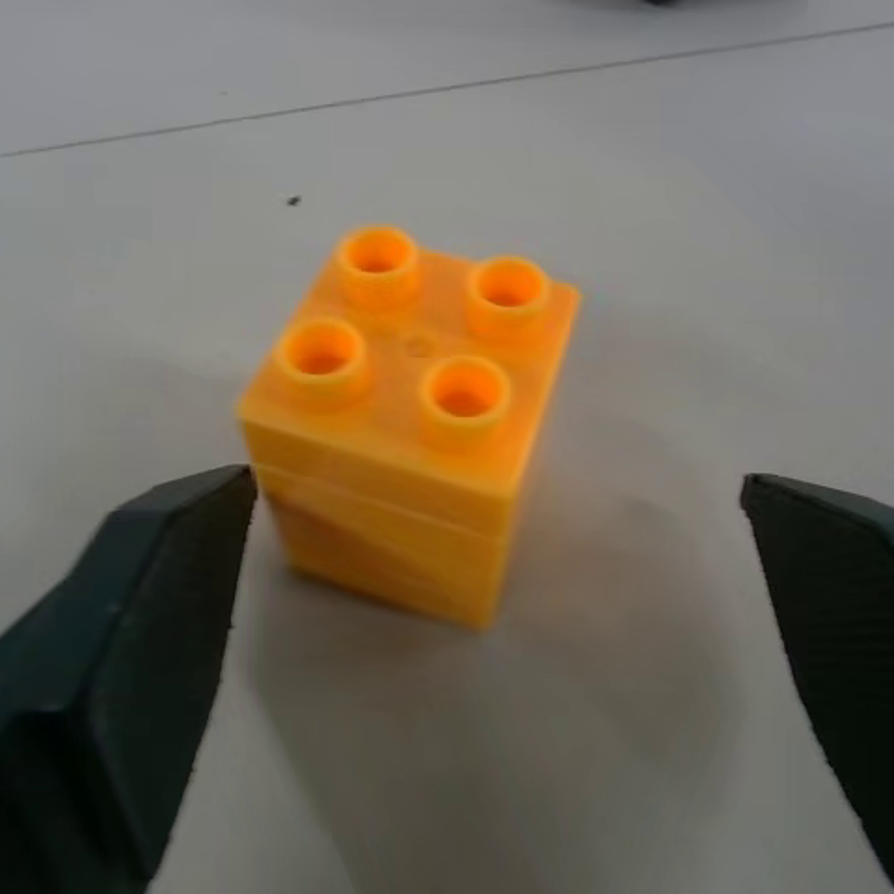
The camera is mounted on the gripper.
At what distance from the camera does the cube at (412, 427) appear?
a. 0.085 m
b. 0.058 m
a

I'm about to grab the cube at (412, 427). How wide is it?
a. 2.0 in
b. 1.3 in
b

